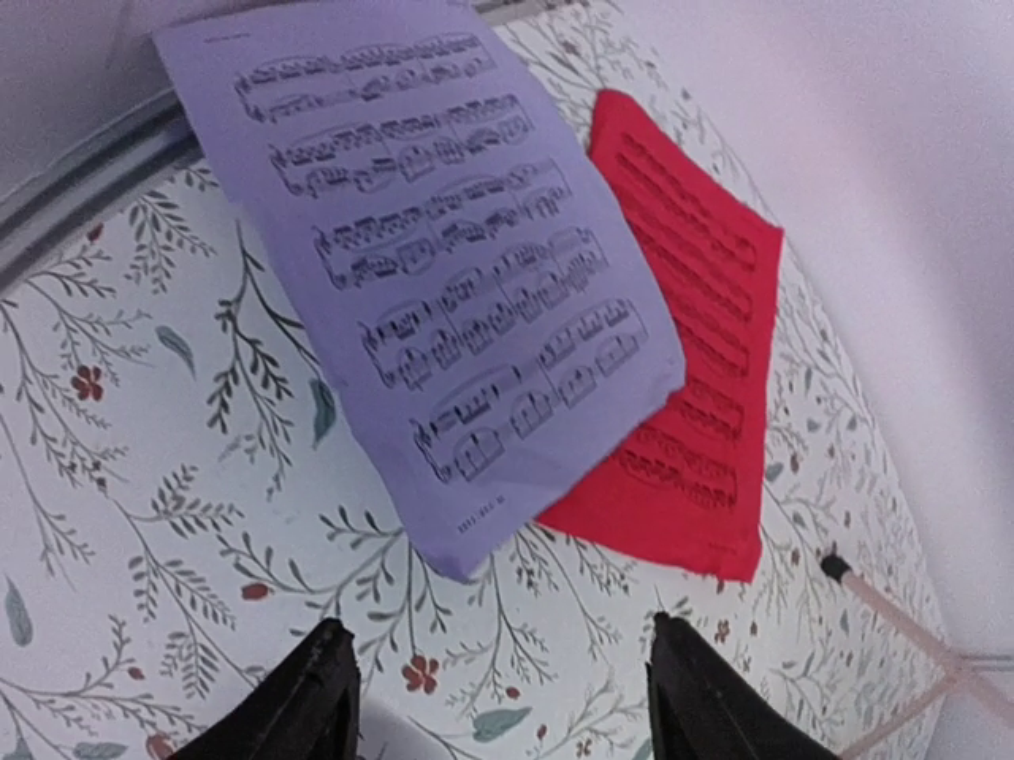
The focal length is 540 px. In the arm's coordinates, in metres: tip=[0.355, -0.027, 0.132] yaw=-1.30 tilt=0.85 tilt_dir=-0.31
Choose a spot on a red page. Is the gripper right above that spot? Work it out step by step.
Red page: at (674, 499)
Spot straight below the gripper: (334, 567)
Offset right in the picture ≈ 0.192 m
Offset up in the picture ≈ 0.027 m
Picture right, in the arm's axes = (cos(yaw), sin(yaw)) = (cos(-1.30), sin(-1.30)) = (0.267, -0.964)
Picture up, in the arm's axes = (-sin(yaw), cos(yaw)) = (0.964, 0.267)
Move = offset right × picture right + offset up × picture up = 0.192 × (0.267, -0.964) + 0.027 × (0.964, 0.267) = (0.077, -0.178) m
Target = tip + move = (0.355, -0.027) + (0.077, -0.178) = (0.432, -0.205) m
Distance to move = √(0.077² + (-0.178)²) = 0.194 m
Lined up (within 0.02 m)? 0.194 ≥ 0.02, so no
